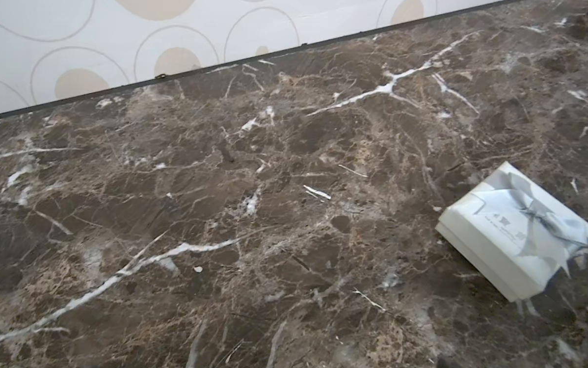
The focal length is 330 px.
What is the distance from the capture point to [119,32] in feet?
1.152

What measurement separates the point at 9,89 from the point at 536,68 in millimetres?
607

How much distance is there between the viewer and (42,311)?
22.0cm

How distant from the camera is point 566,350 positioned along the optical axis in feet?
0.780

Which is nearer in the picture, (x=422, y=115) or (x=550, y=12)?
(x=422, y=115)

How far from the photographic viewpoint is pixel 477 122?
363 mm

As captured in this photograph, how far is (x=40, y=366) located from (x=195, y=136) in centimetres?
20.9

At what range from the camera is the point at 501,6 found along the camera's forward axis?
1.662ft

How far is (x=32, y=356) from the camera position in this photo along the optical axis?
0.667 feet

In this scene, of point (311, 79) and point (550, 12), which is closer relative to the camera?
point (311, 79)

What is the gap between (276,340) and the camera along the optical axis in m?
0.224

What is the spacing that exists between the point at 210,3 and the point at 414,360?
1.245 feet

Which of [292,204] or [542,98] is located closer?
[292,204]

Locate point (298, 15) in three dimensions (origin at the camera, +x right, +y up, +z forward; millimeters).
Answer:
(4, 201, 431)

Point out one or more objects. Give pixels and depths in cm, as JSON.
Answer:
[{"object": "white box", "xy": [516, 228], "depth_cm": 24.5}]

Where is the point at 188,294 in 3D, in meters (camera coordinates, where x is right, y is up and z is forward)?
(-0.078, -0.076, 0.236)

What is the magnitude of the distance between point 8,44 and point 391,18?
1.542 ft

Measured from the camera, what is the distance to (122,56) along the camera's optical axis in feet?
1.211
